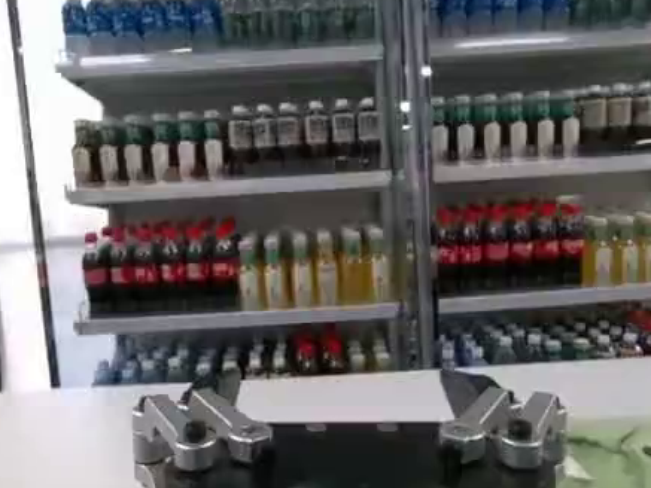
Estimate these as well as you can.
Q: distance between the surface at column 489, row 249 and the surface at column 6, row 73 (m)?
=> 1.907 meters
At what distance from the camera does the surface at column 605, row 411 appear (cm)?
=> 50.5 centimeters
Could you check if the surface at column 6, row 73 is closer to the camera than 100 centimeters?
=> No
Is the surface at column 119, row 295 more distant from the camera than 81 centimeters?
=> Yes
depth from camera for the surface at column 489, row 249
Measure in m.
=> 1.389 meters
